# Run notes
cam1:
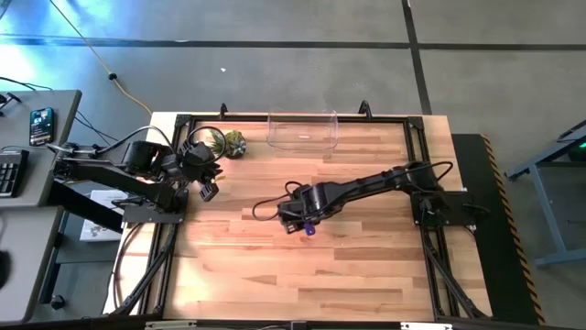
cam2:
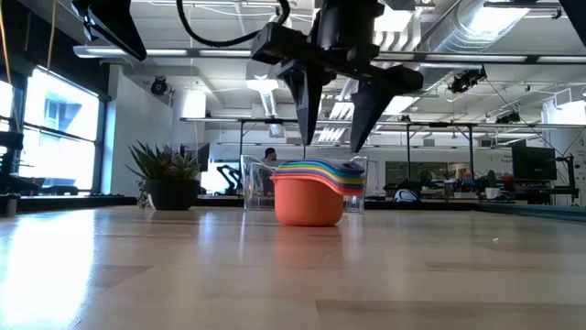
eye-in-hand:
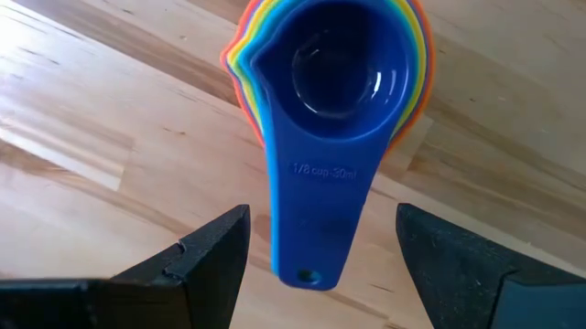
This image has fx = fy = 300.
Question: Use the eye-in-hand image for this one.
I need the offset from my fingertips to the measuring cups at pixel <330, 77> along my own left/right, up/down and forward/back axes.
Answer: 2mm to the right, 47mm up, 30mm forward

